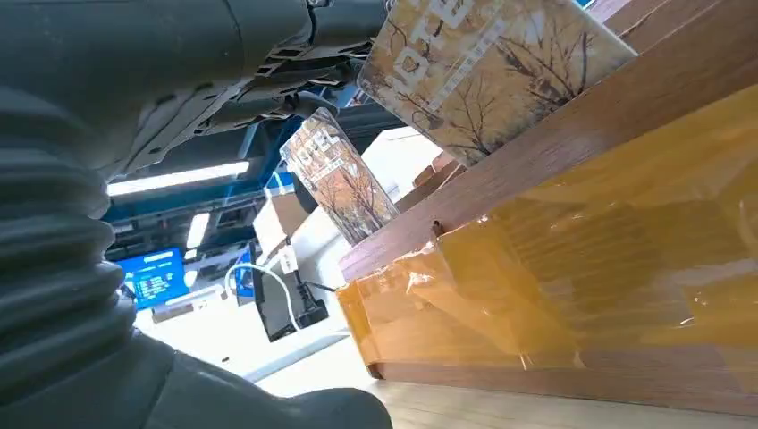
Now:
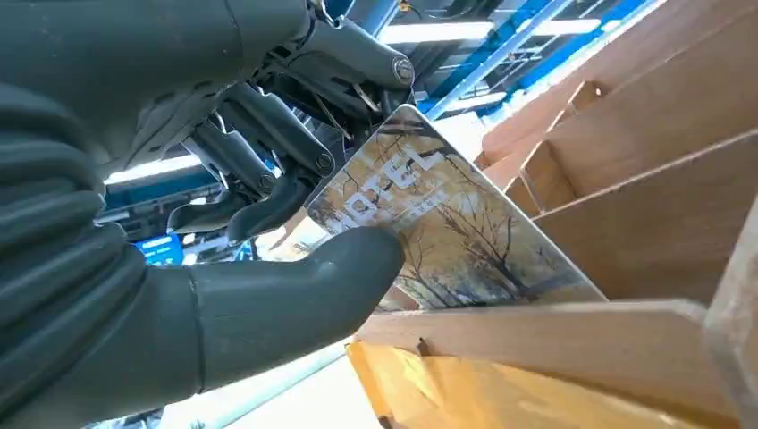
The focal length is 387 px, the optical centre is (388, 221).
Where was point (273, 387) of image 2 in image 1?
[262, 370]
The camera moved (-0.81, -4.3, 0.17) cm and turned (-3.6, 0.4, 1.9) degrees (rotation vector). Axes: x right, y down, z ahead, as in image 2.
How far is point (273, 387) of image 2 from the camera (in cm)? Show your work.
In image 1: (262, 370)
Lens distortion: small
With the camera's turn undone = (262, 370) rotated by (3.6, -0.4, -1.9) degrees = (266, 347)
Disparity in y = 347 - 387 = -40 px
Pixels from centre = 347 - 221 = 126 px
Depth = (focal length · move down - pixels from centre · move ahead) / disparity = (387 · (-4.3) - 126 · 0.17) / (-40) = (-1664.1 - 21.42) / (-40) = -1685.52 / (-40) = 42.1 cm
